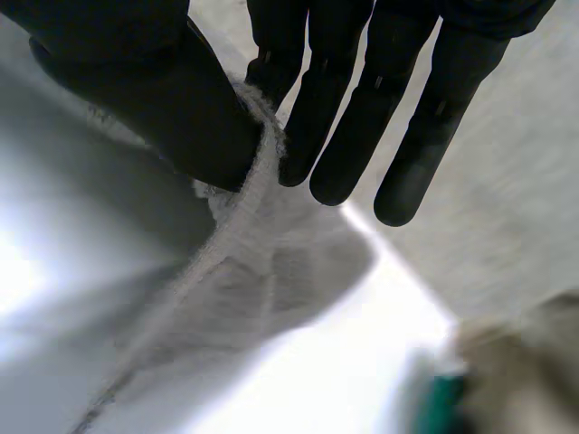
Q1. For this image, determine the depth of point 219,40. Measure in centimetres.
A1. 69.1 cm

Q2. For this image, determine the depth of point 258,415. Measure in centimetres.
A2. 20.8 cm

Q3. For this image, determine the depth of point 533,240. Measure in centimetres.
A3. 50.4 cm

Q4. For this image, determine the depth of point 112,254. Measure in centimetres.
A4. 21.3 cm

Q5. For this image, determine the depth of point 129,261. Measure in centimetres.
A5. 21.8 cm

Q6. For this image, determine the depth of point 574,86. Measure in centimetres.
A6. 46.4 cm

